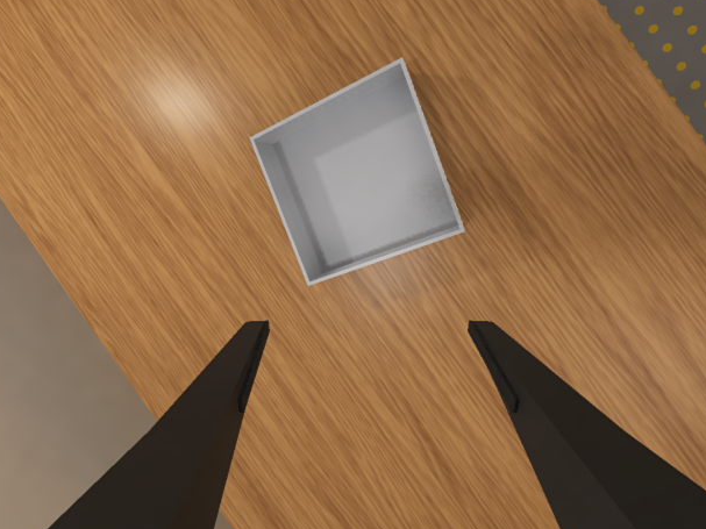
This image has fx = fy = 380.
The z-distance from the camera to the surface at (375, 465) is 38.7cm.
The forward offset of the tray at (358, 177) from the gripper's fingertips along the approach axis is 21.3cm.
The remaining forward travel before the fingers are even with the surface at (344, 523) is 14.3cm.
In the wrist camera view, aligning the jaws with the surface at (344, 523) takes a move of 0.6cm left and 33.9cm down.
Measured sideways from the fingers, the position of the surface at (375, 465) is 2.4cm right.
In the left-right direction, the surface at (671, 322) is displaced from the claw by 24.0cm right.
